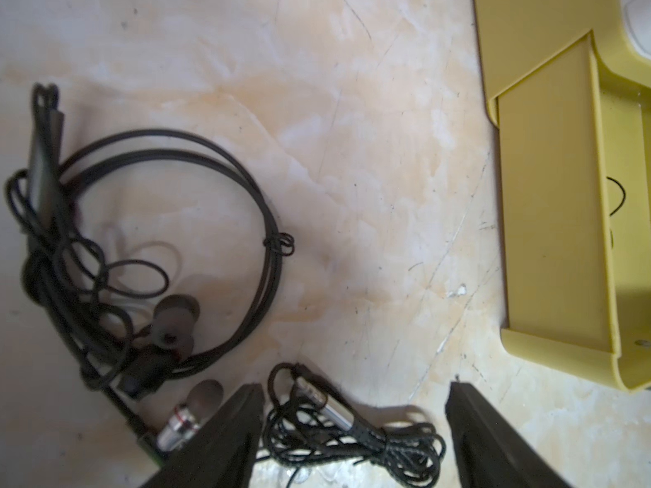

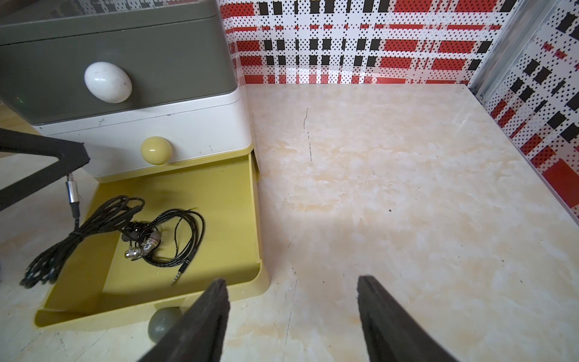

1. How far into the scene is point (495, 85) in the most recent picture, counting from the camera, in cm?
It's 45.6 centimeters away.
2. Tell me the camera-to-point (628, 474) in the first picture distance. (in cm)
Depth: 19.1 centimeters.
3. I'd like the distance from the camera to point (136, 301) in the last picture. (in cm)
Maybe 23.2 centimeters.
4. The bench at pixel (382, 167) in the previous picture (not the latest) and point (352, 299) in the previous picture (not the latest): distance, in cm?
Looks like 6.8 centimeters.
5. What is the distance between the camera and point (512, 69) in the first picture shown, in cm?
I'd say 15.7 centimeters.
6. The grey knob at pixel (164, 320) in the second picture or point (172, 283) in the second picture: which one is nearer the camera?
I'd say the grey knob at pixel (164, 320) in the second picture.
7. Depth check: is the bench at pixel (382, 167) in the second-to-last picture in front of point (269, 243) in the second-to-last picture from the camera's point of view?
no
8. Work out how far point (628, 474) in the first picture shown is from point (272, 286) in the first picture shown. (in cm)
About 30.1 centimeters, straight-line.
